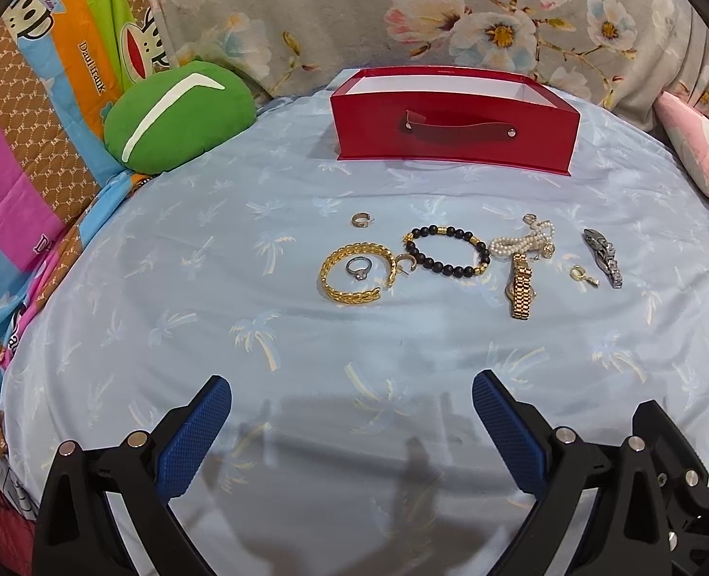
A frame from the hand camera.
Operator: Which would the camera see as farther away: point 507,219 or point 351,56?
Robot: point 351,56
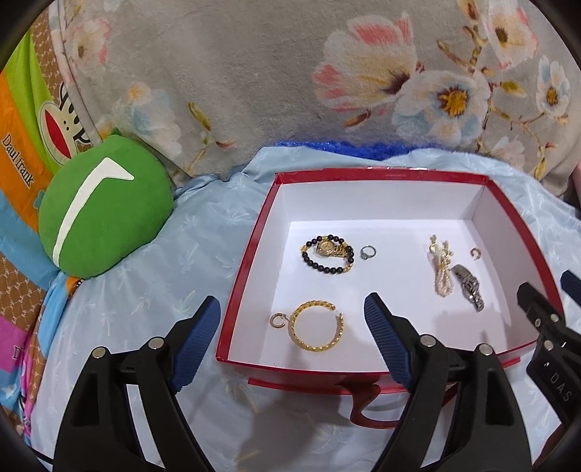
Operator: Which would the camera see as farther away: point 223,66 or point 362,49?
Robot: point 223,66
